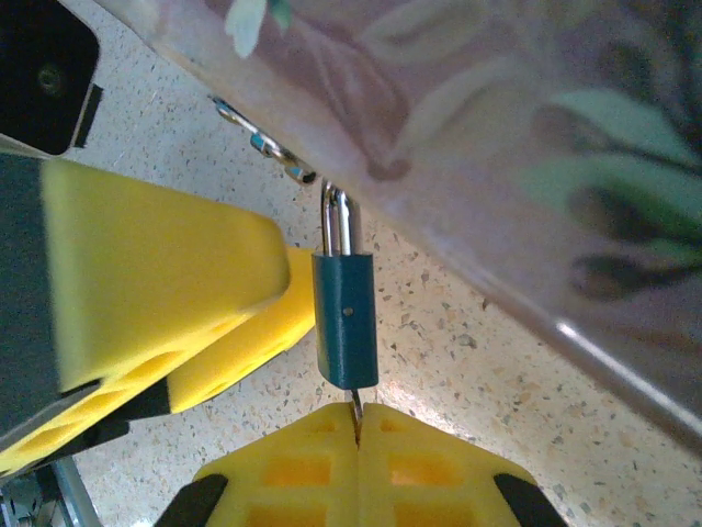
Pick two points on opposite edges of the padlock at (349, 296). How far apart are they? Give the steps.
Real span ≈ 1.1 cm
Edges: (315, 298), (373, 295)
Span in pixels = √((373 - 315)² + (298 - 295)²) = 58 px
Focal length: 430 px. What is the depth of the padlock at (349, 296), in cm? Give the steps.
Depth = focal length × real span / span in pixels = 430 × 1.1 / 58 = 8.2 cm
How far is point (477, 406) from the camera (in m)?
0.117
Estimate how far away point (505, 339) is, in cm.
11.3
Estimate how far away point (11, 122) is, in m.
0.119
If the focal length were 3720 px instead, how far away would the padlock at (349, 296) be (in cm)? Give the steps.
Depth = focal length × real span / span in pixels = 3720 × 1.1 / 58 = 70.6 cm
